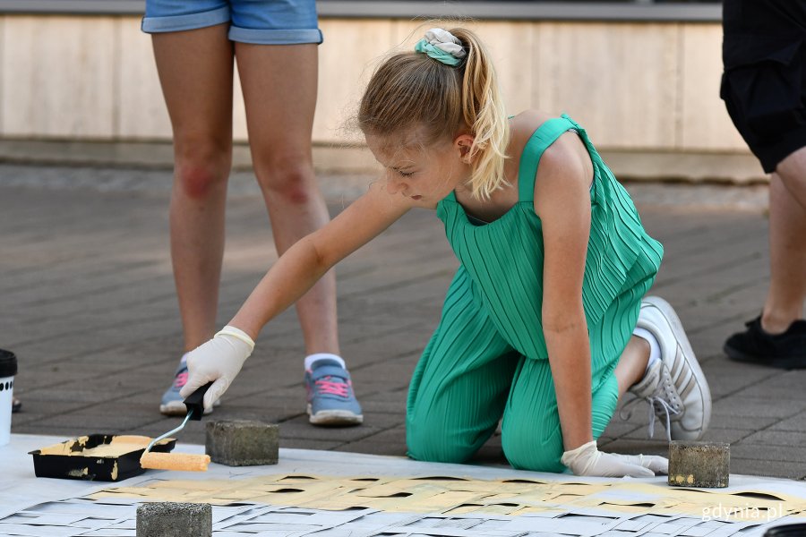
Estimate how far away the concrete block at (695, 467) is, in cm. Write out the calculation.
Edge pixels: (668, 464), (729, 464)
Actual span across the view ≈ 11.7 cm
Span in the image = 729 − 668 = 61 px
Focal length ≈ 2830 px
Depth = focal length × actual span ÷ span in the image = 2830 × 11.7 ÷ 61 = 542.8 cm
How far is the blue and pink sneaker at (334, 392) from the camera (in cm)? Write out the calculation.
Edge pixels: (333, 358), (333, 426)
Actual span across the view ≈ 16.6 cm
Span in the image = 426 − 358 = 68 px
Depth = focal length × actual span ÷ span in the image = 2830 × 16.6 ÷ 68 = 690.9 cm
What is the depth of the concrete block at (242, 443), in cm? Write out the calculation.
Edge pixels: (204, 443), (279, 443)
Actual span across the view ≈ 15.5 cm
Span in the image = 279 − 204 = 75 px
Depth = focal length × actual span ÷ span in the image = 2830 × 15.5 ÷ 75 = 584.9 cm
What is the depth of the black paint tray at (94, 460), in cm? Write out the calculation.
Edge pixels: (29, 452), (169, 451)
Actual span across the view ≈ 27.6 cm
Span in the image = √((169 − 29)² + (452 − 451)²) = 140 px
Depth = focal length × actual span ÷ span in the image = 2830 × 27.6 ÷ 140 = 557.9 cm
